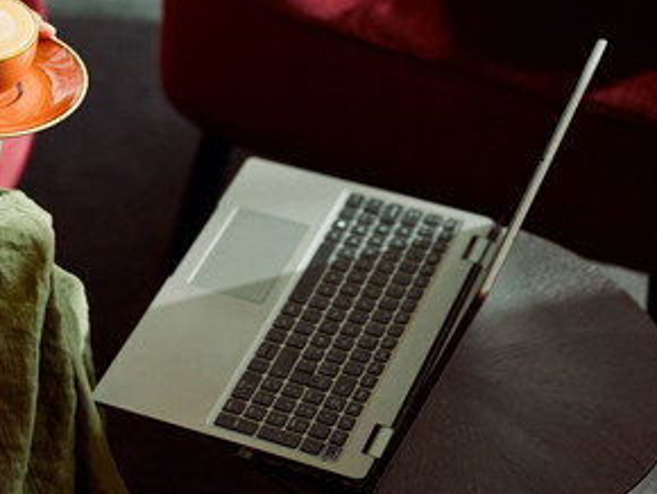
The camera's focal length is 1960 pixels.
approx. length of the laptop at (318,316) (meters): 0.45
the laptop at (318,316) distance from viewpoint (meters): 1.46
depth of the laptop keyboard (meters): 1.45
